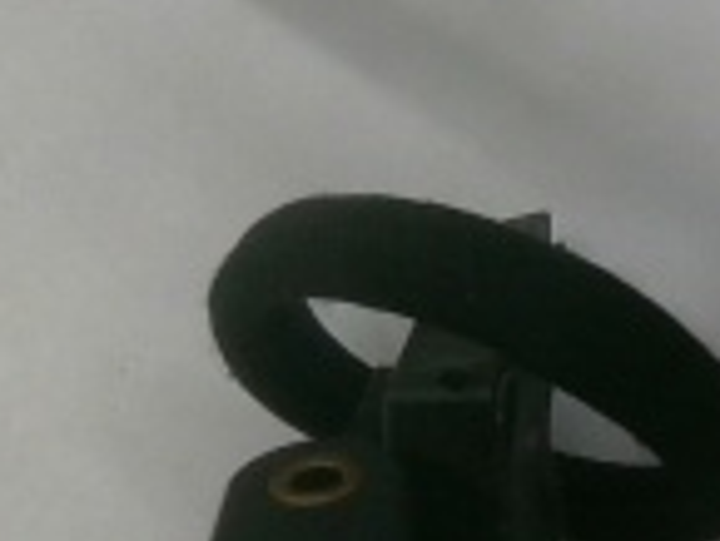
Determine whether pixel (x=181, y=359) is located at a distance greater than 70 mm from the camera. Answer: Yes
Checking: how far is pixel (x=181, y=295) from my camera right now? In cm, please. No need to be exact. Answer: Approximately 13 cm.
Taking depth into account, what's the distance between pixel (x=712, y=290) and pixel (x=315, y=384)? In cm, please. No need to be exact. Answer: They're about 5 cm apart.
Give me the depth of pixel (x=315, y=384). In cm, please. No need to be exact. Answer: Approximately 9 cm.
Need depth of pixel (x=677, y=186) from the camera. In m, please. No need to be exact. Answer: 0.12 m.
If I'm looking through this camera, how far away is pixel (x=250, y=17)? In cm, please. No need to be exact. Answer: Roughly 14 cm.
